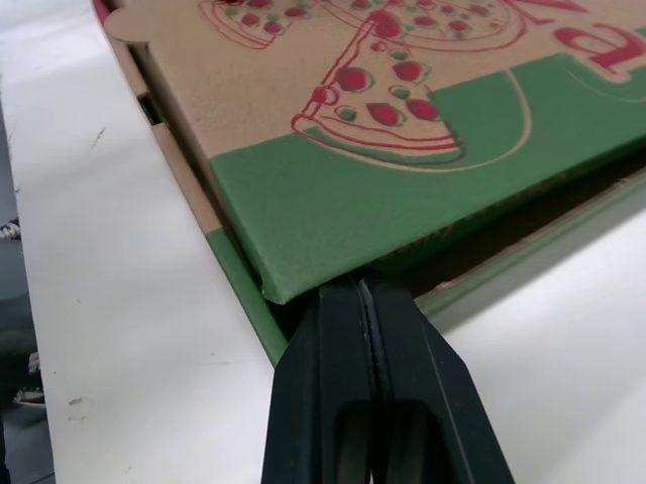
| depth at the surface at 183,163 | 126 millimetres |
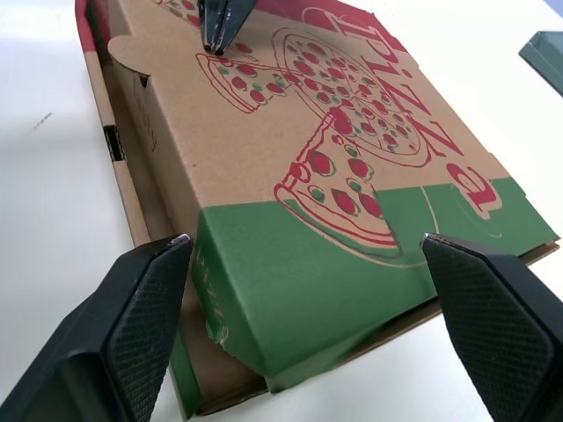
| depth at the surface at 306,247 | 99 millimetres |
